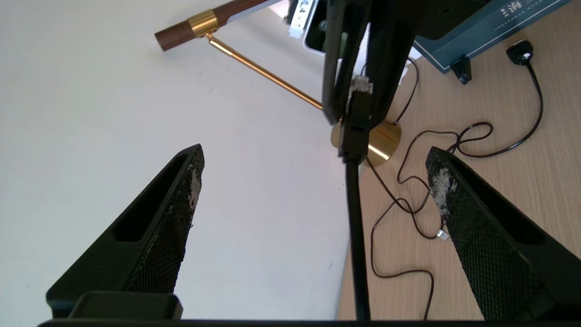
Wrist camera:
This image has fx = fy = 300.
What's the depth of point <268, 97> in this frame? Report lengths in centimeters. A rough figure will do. The camera is 65 cm from point <268, 97>.
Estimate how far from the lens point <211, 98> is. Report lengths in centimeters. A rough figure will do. Approximately 58 cm.
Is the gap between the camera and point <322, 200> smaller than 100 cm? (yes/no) Yes.
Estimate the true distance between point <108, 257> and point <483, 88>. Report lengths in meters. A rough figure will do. 0.59 m or so.
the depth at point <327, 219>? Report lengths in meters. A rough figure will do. About 0.61 m from the camera.
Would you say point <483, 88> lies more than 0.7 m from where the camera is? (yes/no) No.
